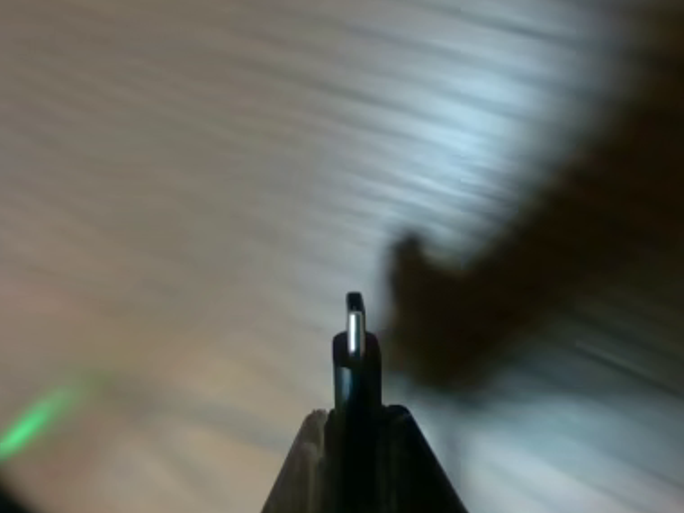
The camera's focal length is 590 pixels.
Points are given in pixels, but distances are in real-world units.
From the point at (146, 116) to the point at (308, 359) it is 49mm.
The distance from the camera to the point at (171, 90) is 84mm.
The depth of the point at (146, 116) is 89mm.
